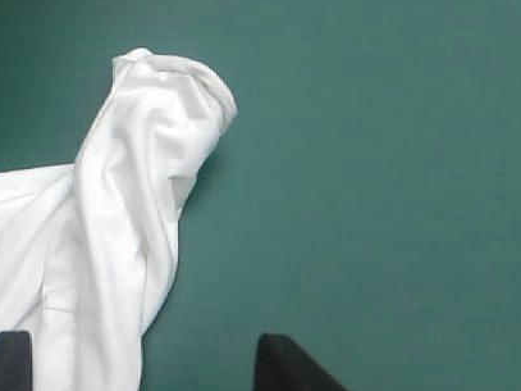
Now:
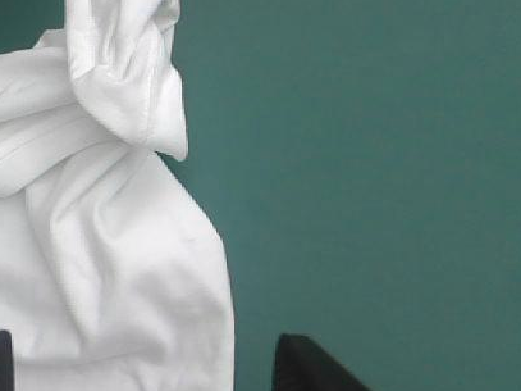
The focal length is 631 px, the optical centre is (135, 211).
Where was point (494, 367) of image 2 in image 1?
[387, 235]
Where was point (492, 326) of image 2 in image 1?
[383, 203]
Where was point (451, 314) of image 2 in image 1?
[350, 196]
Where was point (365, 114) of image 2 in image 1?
[273, 46]
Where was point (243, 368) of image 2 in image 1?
[183, 252]
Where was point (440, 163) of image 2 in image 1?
[335, 79]
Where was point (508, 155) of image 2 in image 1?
[389, 69]
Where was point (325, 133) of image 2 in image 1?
[241, 63]
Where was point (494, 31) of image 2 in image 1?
out of view
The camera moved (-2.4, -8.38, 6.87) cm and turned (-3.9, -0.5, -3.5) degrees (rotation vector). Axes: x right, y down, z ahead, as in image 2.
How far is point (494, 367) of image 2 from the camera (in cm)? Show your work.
In image 1: (387, 235)
Lens distortion: small
With the camera's turn undone = (387, 235) rotated by (3.9, 0.5, 3.5) degrees = (392, 208)
Shift in y = 208 - 367 = -159 px
Pixels from centre = 208 - 211 = -3 px
Depth = (focal length · move down - pixels from centre · move ahead) / shift = (631 · (-8.38) - (-3) · 6.87) / (-159) = (-5287.78 - (-20.61)) / (-159) = -5267.17 / (-159) = 33.1 cm
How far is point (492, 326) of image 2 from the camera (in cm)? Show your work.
In image 1: (383, 203)
Lens distortion: small
With the camera's turn undone = (383, 203) rotated by (3.9, 0.5, 3.5) degrees = (391, 175)
Shift in y = 175 - 326 = -151 px
Pixels from centre = 175 - 211 = -36 px
Depth = (focal length · move down - pixels from centre · move ahead) / shift = (631 · (-8.38) - (-36) · 6.87) / (-151) = (-5287.78 - (-247.32)) / (-151) = -5040.46 / (-151) = 33.4 cm
